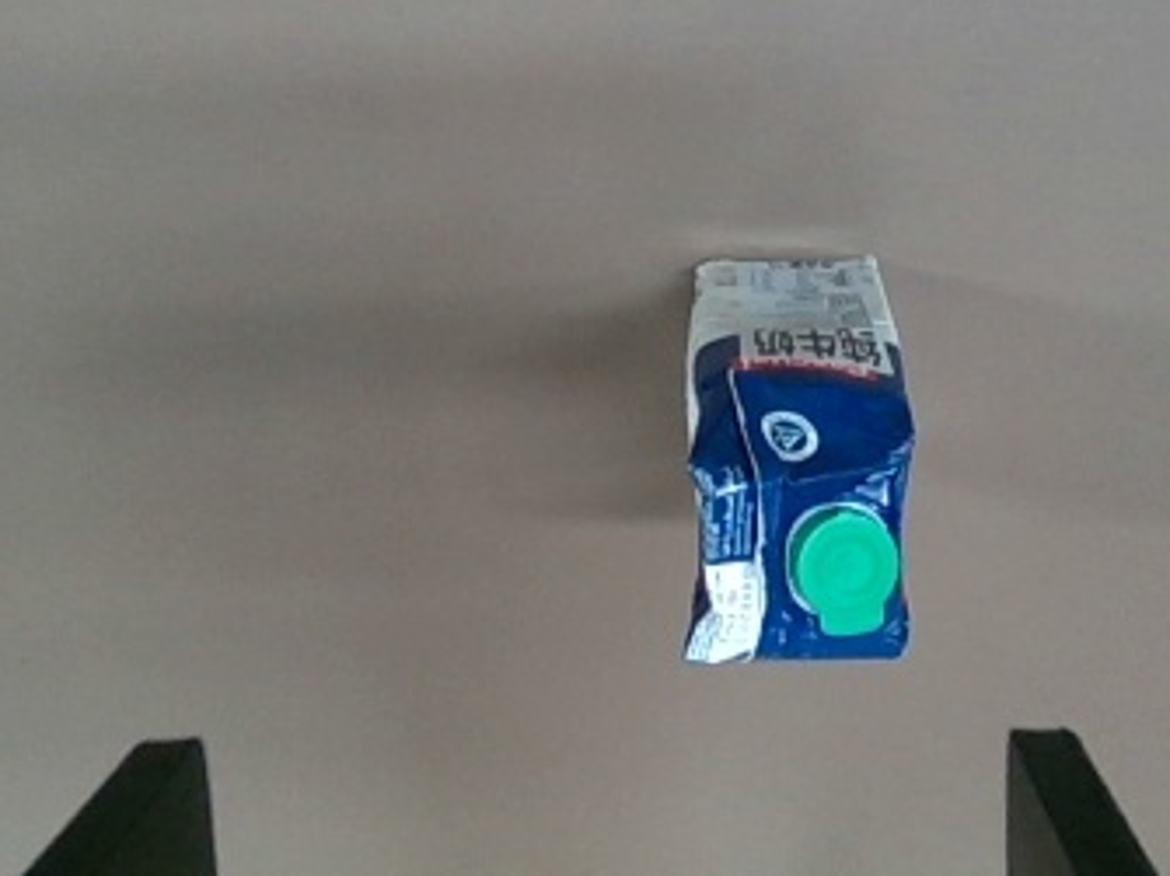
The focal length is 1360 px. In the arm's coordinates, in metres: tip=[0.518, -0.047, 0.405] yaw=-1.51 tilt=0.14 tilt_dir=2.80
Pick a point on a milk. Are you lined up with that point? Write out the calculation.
Milk: at (794, 462)
Going straight down, the gripper lands at: (717, 167)
Error right in the image: about 0.028 m
Error up in the image: about -0.054 m
Image right, in the arm's axes = (cos(yaw), sin(yaw)) = (cos(-1.51), sin(-1.51)) = (0.061, -0.998)
Image up, in the arm's axes = (-sin(yaw), cos(yaw)) = (0.998, 0.061)
Move = error right * image right + error up * image up = 0.028 * (0.061, -0.998) + (-0.054) * (0.998, 0.061) = (-0.052, -0.031) m
New position = tip + move = (0.518, -0.047) + (-0.052, -0.031) = (0.466, -0.078) m
Length of the move = sqrt((-0.052)^2 + (-0.031)^2) = 0.061 m
Lined up (within 0.02 m)? 0.061 >= 0.02, so no
